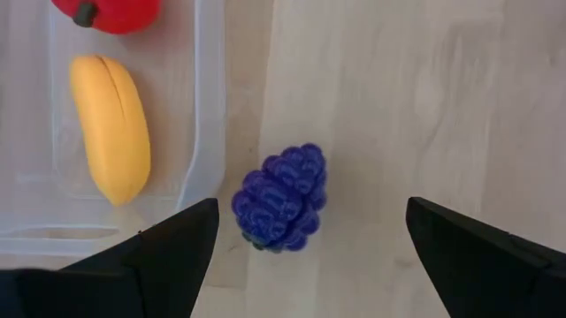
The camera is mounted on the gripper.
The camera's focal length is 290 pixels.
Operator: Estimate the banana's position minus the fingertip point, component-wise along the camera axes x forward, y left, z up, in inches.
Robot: [2.2, 4.5, 2.4]
